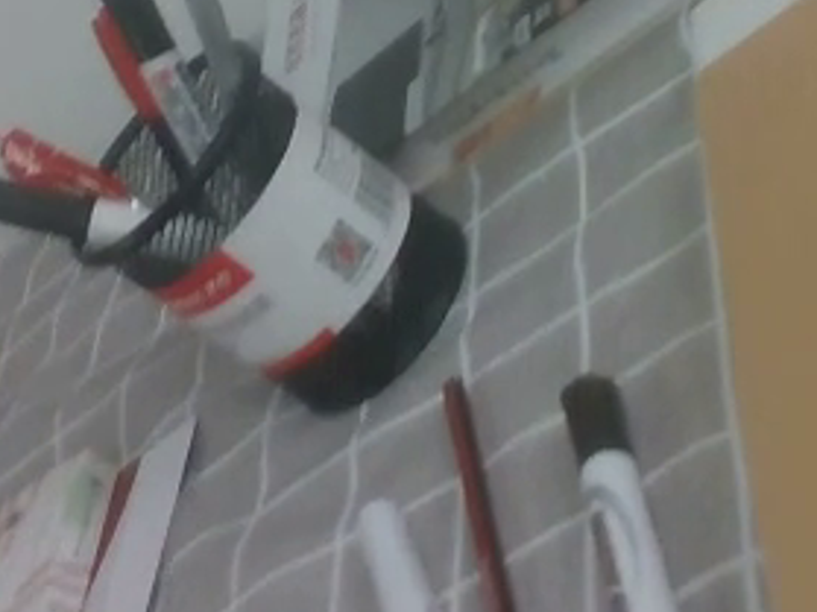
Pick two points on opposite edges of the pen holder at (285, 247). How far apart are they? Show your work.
Real span: about 11.9 cm
Opposite edges: (130, 123), (410, 358)
Span in the image = sqrt((410 - 130)^2 + (358 - 123)^2) = 366 px
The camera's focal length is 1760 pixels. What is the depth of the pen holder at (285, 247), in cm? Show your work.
Depth = focal length * real span / span in the image = 1760 * 11.9 / 366 = 57.2 cm
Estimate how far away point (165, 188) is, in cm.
54.9
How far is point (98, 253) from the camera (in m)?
0.542
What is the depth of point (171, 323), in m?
0.722
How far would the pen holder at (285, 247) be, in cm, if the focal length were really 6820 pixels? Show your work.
Depth = focal length * real span / span in the image = 6820 * 11.9 / 366 = 221.7 cm
